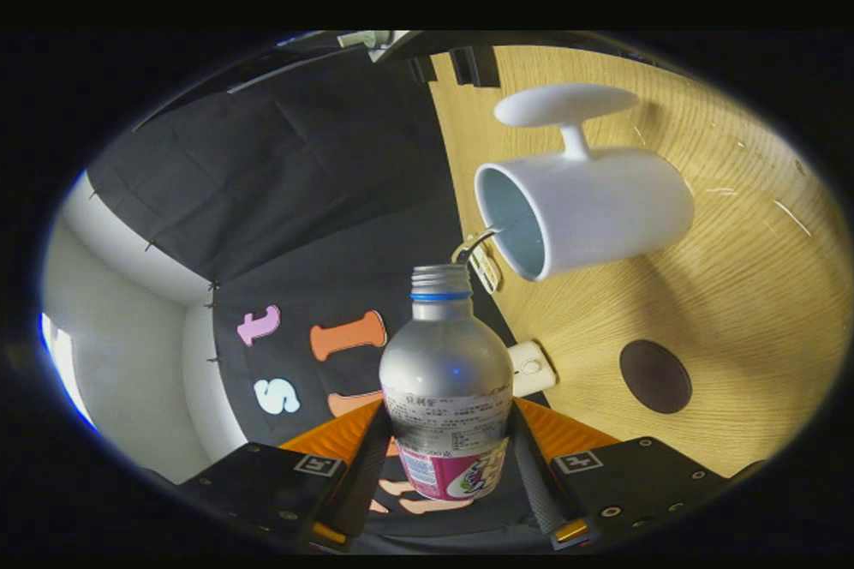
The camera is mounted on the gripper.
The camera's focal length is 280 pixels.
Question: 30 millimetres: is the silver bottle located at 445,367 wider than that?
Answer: Yes

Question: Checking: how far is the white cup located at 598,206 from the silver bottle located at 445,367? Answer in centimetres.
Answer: Approximately 9.3 centimetres

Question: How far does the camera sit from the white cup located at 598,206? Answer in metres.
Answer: Approximately 0.089 metres

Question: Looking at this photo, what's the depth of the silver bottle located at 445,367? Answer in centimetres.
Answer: Approximately 10.4 centimetres

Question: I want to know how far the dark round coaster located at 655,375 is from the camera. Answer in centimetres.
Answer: Approximately 17.6 centimetres

